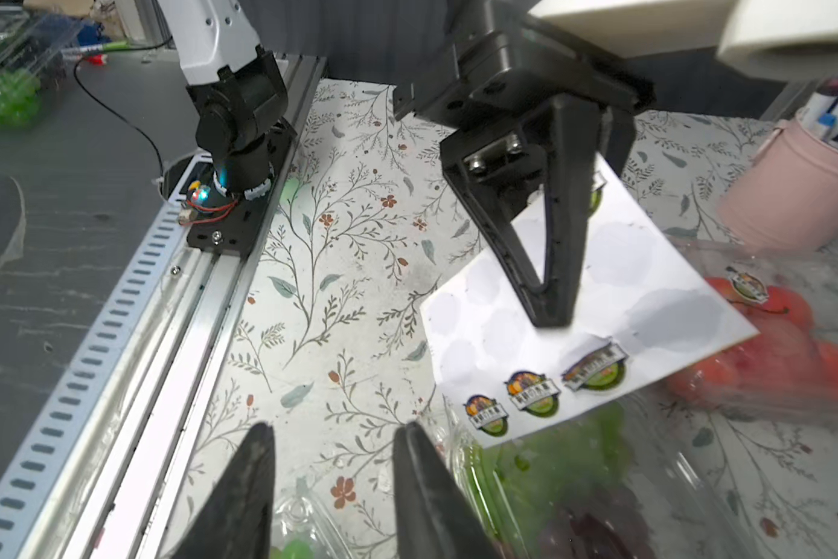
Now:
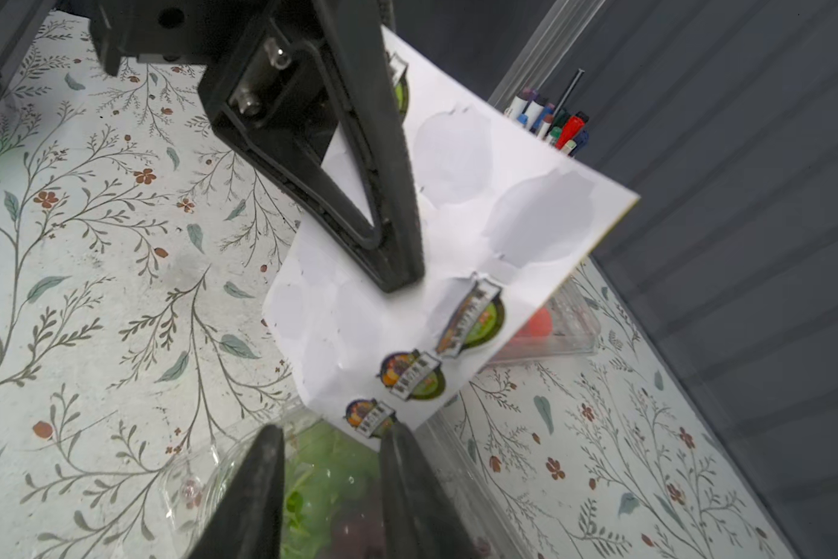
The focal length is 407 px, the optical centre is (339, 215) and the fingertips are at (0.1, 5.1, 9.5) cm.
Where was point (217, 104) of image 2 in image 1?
[453, 158]
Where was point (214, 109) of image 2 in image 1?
[449, 160]
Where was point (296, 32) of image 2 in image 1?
[533, 137]
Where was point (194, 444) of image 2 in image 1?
[432, 412]
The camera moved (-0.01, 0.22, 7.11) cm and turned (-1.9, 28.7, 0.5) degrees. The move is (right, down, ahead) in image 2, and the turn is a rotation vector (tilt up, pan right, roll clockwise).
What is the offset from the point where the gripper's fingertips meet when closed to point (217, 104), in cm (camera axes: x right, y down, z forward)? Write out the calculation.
Same point in image 1: (453, 158)
Lens distortion: small, but non-square pixels can throw off triangulation
Depth by eye ≈ 12.3 cm
Right of the camera ≈ -3.7 cm
Down from the camera ≈ -3.1 cm
From the fingertips = (right, down, depth) − fingertips = (-3.7, -3.1, 12.3) − (0.1, 5.1, 9.5) = (-3.8, -8.2, 2.8) cm
Between the fingers? no
